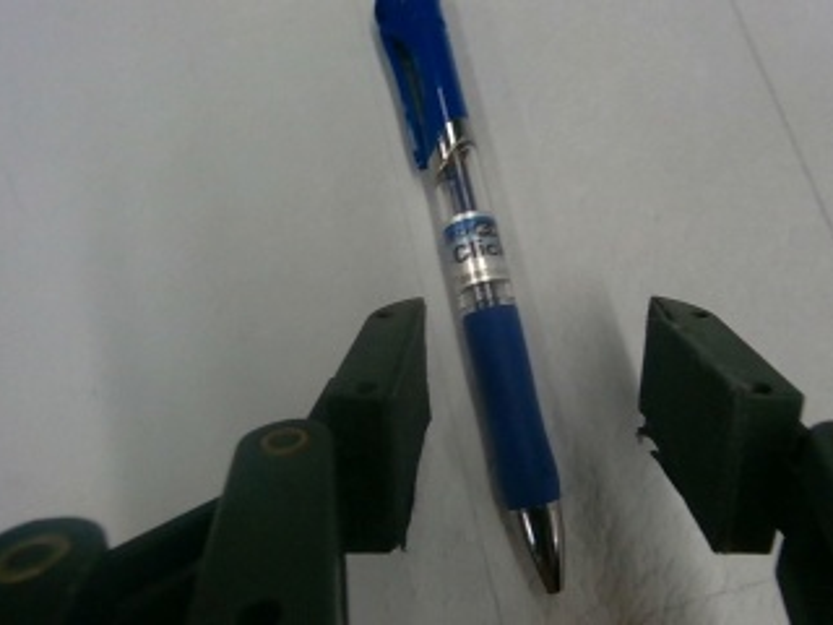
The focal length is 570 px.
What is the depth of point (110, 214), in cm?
13.0
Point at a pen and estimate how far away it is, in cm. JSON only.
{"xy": [407, 27], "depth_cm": 13.0}
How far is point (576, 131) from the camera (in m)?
0.133
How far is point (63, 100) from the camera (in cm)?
13.7
